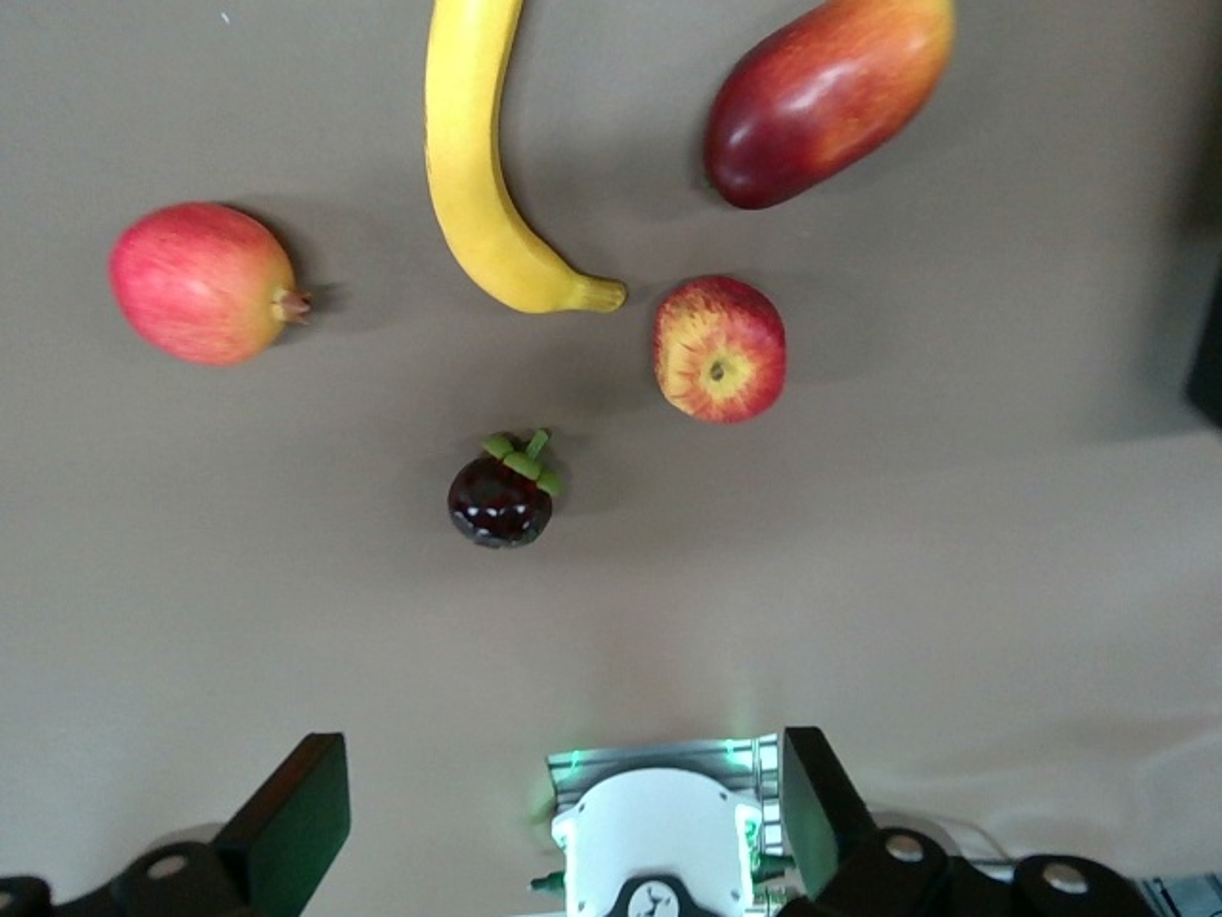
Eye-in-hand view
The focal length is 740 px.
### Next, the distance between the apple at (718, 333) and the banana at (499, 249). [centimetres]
11.4 centimetres

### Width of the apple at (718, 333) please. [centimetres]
6.5 centimetres

